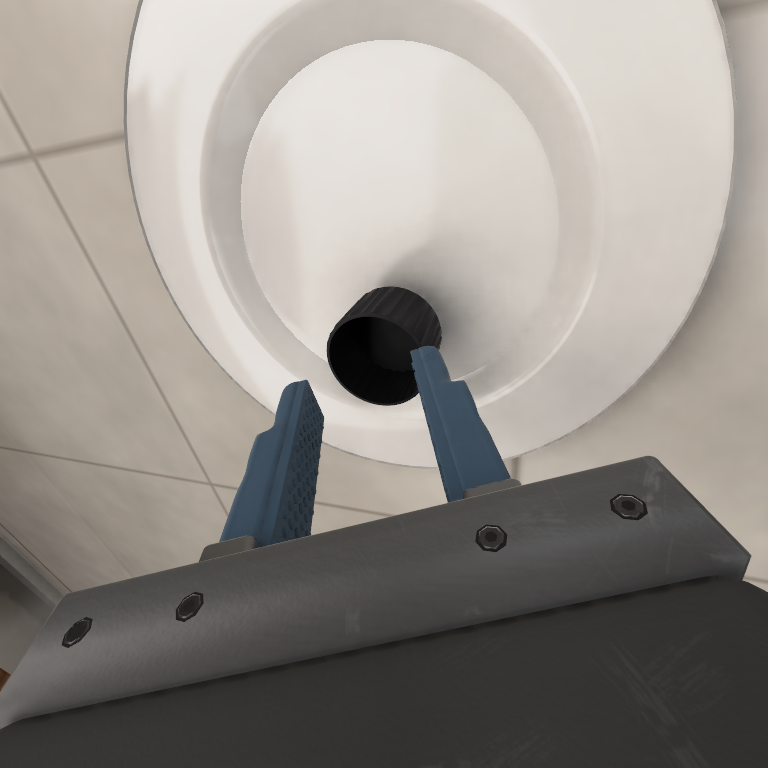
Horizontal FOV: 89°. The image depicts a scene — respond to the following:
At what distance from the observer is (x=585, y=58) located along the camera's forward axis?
0.13m

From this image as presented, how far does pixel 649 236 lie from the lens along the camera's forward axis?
154mm

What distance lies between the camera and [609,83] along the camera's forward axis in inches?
5.26

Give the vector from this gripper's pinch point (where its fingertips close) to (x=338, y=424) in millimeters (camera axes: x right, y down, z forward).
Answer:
(-24, 27, 113)

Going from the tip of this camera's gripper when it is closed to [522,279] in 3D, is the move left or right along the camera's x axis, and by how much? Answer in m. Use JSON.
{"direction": "right", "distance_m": 0.076}

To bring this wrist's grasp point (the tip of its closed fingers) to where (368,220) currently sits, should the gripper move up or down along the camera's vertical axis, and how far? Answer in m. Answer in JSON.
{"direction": "up", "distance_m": 0.084}

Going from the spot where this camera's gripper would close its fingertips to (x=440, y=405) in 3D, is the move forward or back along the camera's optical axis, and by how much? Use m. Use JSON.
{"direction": "back", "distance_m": 0.043}

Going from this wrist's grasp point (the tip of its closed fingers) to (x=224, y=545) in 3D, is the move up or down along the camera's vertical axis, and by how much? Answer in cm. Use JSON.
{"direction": "down", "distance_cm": 3.5}

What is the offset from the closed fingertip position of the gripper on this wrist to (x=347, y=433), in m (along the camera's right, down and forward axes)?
(-0.018, 0.034, 0.115)

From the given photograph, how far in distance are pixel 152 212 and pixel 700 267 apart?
0.873ft

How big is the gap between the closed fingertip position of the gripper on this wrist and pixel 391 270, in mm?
84

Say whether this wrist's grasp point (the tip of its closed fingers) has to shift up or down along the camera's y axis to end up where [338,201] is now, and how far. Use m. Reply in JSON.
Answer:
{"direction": "up", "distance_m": 0.094}

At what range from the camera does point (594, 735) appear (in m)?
0.04

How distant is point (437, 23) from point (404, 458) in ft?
0.72

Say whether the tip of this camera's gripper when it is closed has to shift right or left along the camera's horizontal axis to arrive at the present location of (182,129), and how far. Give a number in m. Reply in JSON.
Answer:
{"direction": "left", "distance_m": 0.090}

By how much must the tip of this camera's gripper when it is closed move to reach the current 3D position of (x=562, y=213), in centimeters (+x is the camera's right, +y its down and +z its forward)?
(8.5, -7.5, 1.5)

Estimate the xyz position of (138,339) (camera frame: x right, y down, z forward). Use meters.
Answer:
(-0.198, -0.036, 0.312)

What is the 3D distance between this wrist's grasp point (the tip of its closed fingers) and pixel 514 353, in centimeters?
9.8

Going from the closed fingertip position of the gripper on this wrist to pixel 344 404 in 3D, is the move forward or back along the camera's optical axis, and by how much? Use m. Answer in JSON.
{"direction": "forward", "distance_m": 0.104}
